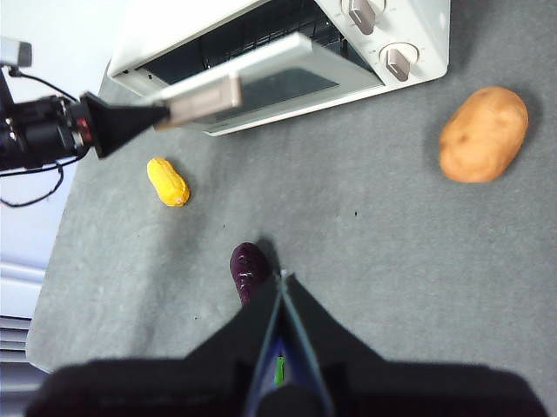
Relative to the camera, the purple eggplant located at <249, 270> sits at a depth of forty-seven centimetres.
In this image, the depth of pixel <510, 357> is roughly thirty-two centimetres.
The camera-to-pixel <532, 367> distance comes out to thirty-one centimetres.
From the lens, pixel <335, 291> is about forty-four centimetres away.
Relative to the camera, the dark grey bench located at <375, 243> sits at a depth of forty-two centimetres.
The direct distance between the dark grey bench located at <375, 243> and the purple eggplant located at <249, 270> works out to fifteen centimetres.
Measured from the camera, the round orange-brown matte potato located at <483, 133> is thirty-four centimetres away.
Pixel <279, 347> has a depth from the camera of twelve centimetres.
